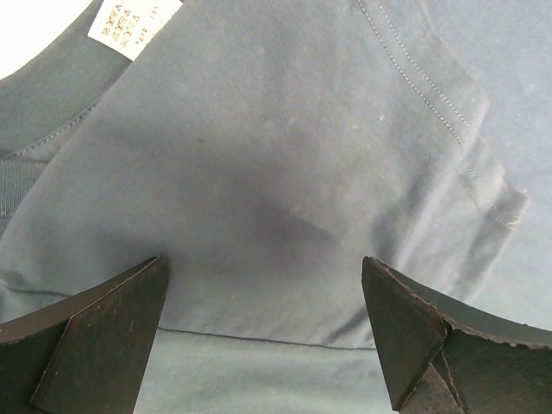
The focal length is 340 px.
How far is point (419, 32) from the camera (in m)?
0.141
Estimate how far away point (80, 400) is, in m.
0.083
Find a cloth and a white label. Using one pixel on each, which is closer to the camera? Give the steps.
Cloth: pixel (282, 141), depth ≈ 14.2 cm
White label: pixel (125, 25), depth ≈ 11.4 cm
Comparison: 11.4 < 14.2
Closer: white label
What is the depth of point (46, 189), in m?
0.126
